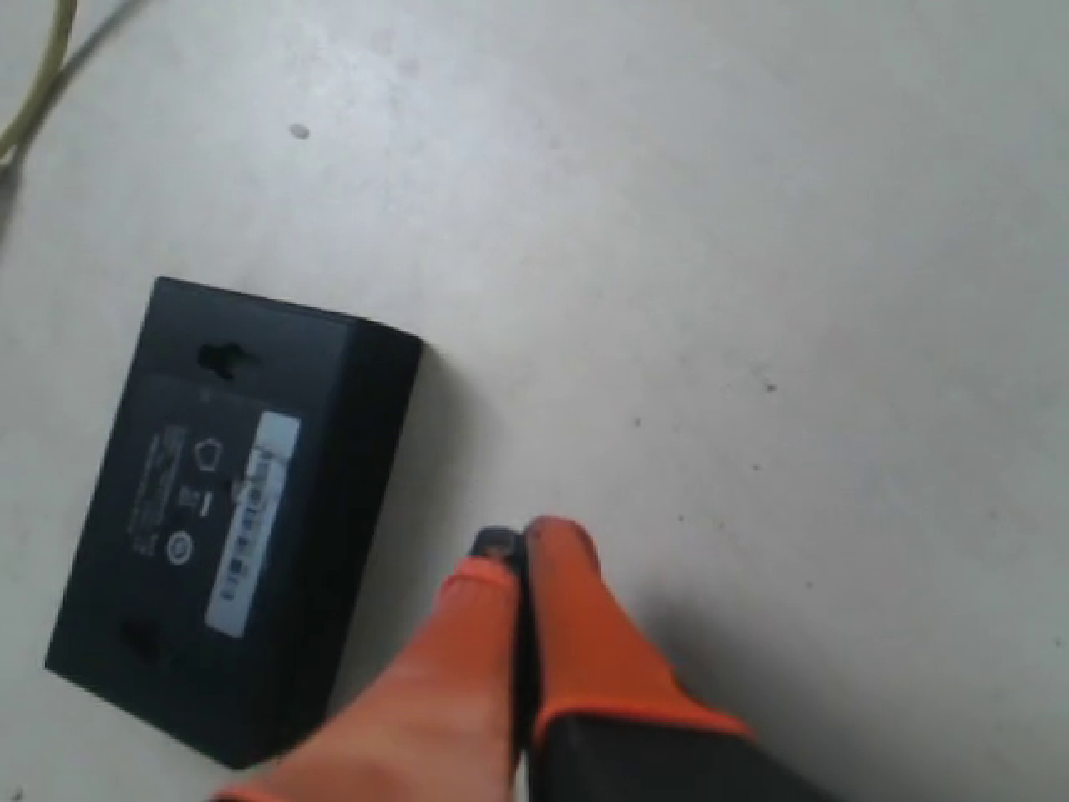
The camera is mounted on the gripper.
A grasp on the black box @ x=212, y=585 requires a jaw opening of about 2.2 in.
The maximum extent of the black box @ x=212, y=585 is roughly 3.1 in.
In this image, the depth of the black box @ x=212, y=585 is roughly 6.0 in.
